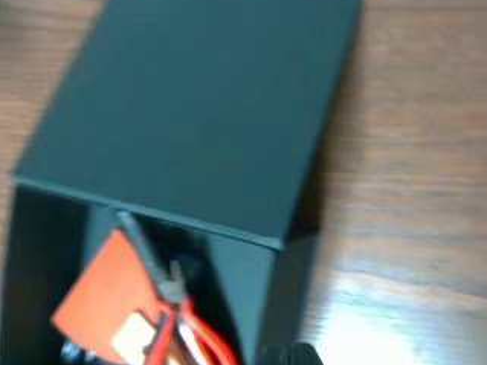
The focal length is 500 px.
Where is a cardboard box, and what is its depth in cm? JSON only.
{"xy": [177, 135], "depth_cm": 31.2}
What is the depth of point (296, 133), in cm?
29.1
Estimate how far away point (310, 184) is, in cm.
34.6
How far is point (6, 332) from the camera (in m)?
0.354
